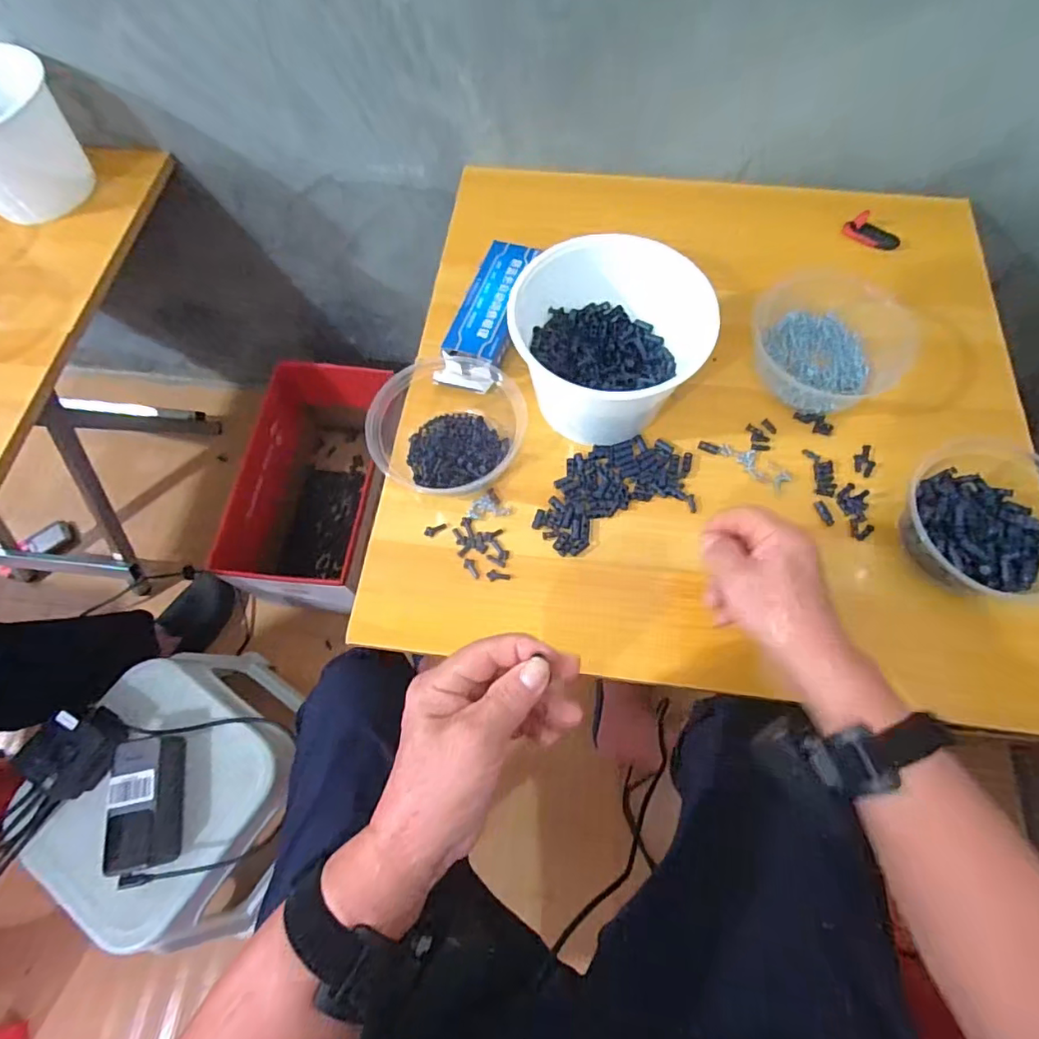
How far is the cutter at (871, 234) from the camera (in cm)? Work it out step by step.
Opposite edges: (850, 219), (891, 252)
Actual size across the line of sight ~ 5.7 cm
Size in pixels = sqrt((891 - 850)**2 + (252 - 219)**2) = 53 px
Focal length ~ 550 px
Depth = focal length * actual size / size in pixels = 550 * 5.7 / 53 = 59.2 cm
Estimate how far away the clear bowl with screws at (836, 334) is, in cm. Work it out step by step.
Opposite edges: (753, 343), (919, 343)
Actual size across the line of sight ~ 15.9 cm
Size in pixels = 919 - 753 = 166 px
Depth = focal length * actual size / size in pixels = 550 * 15.9 / 166 = 52.7 cm
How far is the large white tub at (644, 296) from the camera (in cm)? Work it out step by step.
Opposite edges: (507, 326), (720, 326)
Actual size across the line of sight ~ 19.2 cm
Size in pixels = 720 - 507 = 213 px
Depth = focal length * actual size / size in pixels = 550 * 19.2 / 213 = 49.6 cm
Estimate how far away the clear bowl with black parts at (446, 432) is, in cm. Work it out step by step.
Opposite edges: (364, 423), (527, 423)
Actual size across the line of sight ~ 15.3 cm
Size in pixels = 527 - 364 = 163 px
Depth = focal length * actual size / size in pixels = 550 * 15.3 / 163 = 51.6 cm
